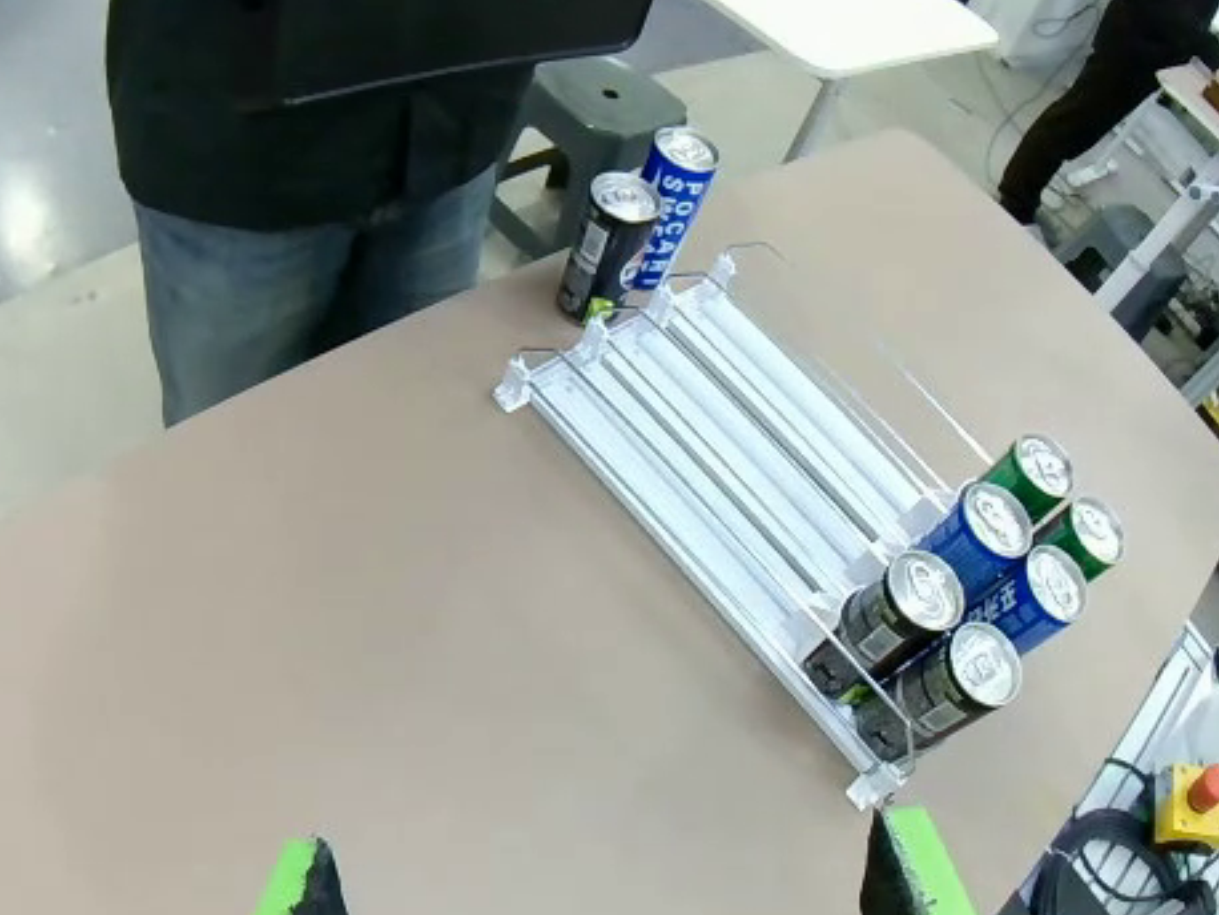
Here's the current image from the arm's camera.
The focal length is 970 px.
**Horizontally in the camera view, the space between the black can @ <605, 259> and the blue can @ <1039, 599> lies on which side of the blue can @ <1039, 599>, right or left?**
left

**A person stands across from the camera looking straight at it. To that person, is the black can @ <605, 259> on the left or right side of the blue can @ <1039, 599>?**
right

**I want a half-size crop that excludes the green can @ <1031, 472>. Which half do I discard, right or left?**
right

